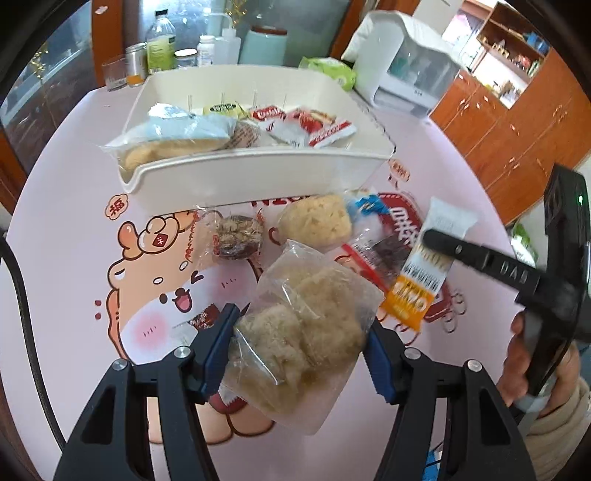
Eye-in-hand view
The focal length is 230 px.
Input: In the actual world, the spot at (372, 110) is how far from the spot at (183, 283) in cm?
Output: The distance is about 58.1 cm.
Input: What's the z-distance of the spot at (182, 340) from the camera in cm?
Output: It's 18.3 cm away.
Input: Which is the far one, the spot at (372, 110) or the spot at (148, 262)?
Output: It's the spot at (372, 110).
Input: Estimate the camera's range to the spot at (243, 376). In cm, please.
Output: Roughly 8.9 cm.
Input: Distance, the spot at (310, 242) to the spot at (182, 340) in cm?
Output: Straight line: 16.2 cm.
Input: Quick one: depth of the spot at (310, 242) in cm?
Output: Depth: 23.6 cm.
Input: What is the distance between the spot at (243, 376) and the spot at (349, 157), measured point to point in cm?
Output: 22.5 cm or so.
